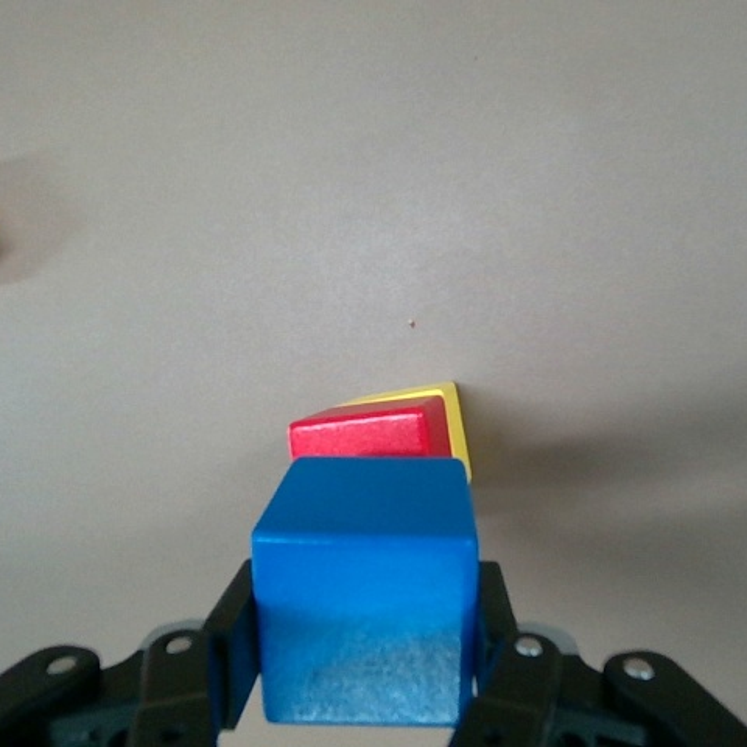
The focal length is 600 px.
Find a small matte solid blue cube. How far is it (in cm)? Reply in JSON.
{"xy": [364, 543], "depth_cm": 13.1}
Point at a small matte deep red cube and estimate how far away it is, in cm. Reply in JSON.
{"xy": [402, 427], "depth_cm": 19.2}
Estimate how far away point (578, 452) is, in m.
0.289
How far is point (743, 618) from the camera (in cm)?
27.9
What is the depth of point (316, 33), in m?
0.299
